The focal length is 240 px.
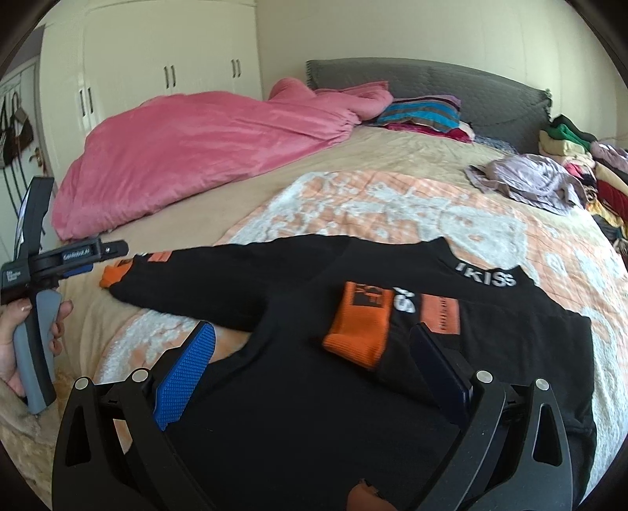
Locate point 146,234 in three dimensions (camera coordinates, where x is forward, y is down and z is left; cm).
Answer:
(43.2, -5.1, 35.9)

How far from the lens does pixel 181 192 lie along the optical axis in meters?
0.532

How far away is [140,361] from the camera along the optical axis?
193 mm

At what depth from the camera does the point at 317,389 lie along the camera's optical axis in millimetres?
169

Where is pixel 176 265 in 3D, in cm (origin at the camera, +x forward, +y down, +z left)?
(31.8, 1.2, 20.2)

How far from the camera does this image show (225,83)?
6.109 feet

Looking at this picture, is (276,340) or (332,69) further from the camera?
(332,69)

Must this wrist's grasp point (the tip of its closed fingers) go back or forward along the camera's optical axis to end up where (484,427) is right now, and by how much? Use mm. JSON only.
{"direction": "back", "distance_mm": 89}

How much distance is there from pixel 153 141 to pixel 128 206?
17.6 cm

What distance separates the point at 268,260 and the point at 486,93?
204.1 cm

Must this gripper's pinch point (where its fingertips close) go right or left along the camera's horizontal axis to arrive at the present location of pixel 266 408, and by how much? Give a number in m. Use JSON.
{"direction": "left", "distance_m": 0.035}

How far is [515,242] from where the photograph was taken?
0.319m

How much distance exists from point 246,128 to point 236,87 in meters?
2.074

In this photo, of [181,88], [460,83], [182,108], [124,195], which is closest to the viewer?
[124,195]

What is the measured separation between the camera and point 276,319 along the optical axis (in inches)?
8.31

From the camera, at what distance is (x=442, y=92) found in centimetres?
132.7

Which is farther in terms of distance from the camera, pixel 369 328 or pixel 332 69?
pixel 332 69

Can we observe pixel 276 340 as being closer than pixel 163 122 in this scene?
Yes

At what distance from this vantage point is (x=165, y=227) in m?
0.446

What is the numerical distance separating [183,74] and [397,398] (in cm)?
247.9

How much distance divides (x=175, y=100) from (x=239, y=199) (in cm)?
42.2

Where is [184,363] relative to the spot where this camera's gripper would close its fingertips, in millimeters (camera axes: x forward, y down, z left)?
(-51, 5, 51)

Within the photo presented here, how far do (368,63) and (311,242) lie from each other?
6.860 ft

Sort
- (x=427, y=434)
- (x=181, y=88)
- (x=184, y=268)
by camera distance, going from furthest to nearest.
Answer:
1. (x=181, y=88)
2. (x=184, y=268)
3. (x=427, y=434)

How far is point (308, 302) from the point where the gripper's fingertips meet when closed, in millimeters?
113

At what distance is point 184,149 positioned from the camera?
509mm

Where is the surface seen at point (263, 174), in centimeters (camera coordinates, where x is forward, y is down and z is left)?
(69.3, -25.4, 14.9)
